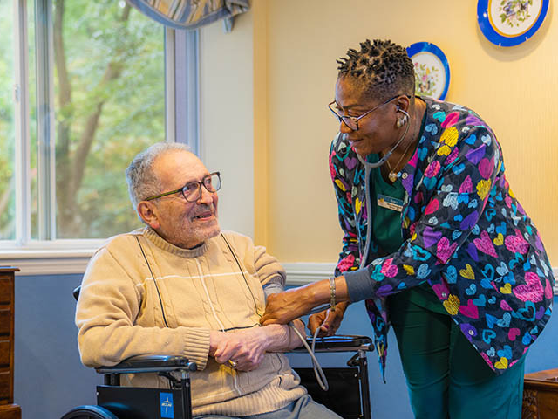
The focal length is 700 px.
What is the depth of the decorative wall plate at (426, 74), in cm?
283.0
